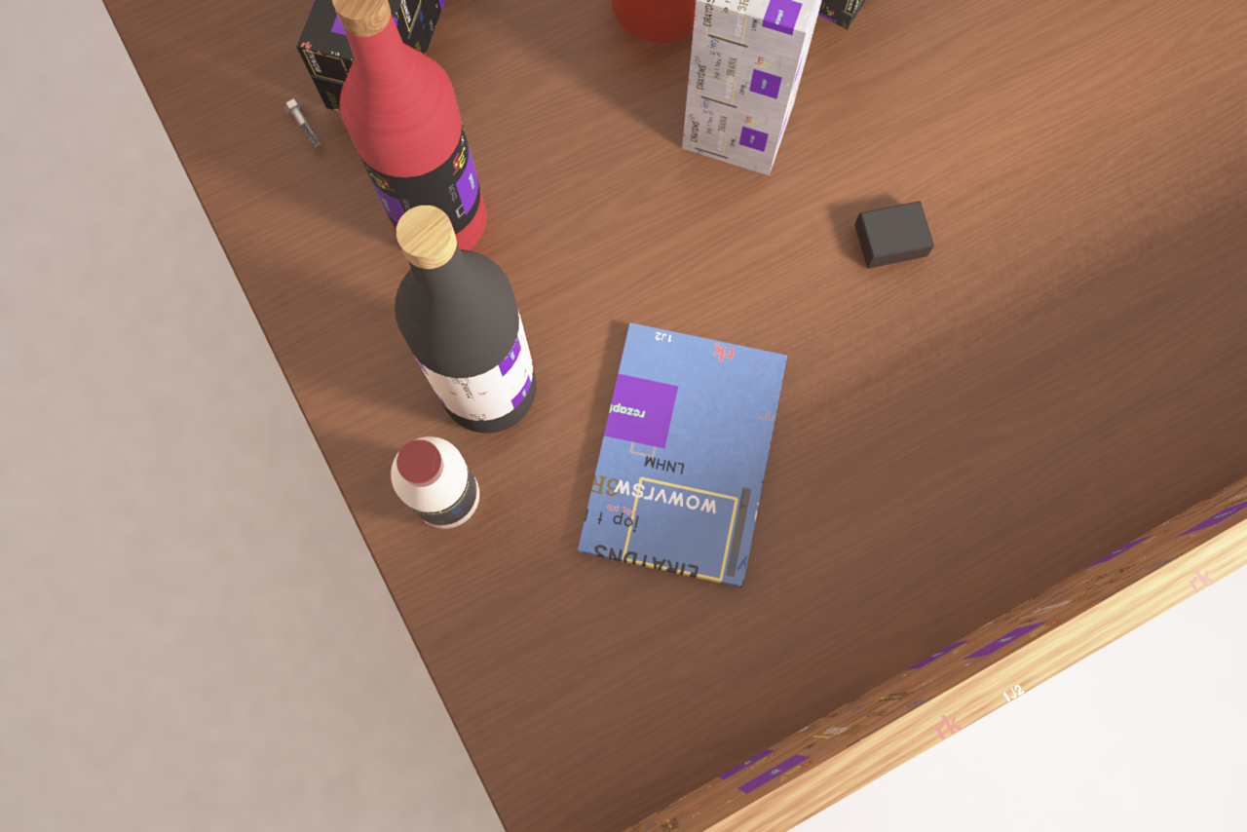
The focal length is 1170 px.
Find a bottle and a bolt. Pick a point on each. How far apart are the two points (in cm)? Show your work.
Bottle: at (434, 482), depth ≈ 79.5 cm
Bolt: at (296, 111), depth ≈ 97.1 cm
Offset across the image ≈ 33.1 cm
Depth offset = 97.1 − 79.5 = 17.6 cm
Straight-line distance = √(offset across the image² + depth offset²) = √(33.1² + 17.6²) = 37.5 cm
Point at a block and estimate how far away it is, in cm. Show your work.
Pixel: (893, 234)
Opposite edges: (860, 241), (927, 227)
Size in pixels = √((927 − 860)² + (241 − 227)²) = 68 px
True size ≈ 5.5 cm
Depth = focal length × true size / size in pixels = 1170 × 5.5 / 68 = 94.6 cm
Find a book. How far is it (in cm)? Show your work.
Pixel: (684, 455)
Opposite edges: (660, 569), (707, 339)
Size in pixels = √((707 − 660)² + (569 − 339)²) = 235 px
True size ≈ 18.4 cm
Depth = focal length × true size / size in pixels = 1170 × 18.4 / 235 = 91.6 cm
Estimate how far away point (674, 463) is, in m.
0.892
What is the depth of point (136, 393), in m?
1.575
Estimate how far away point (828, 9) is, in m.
0.989
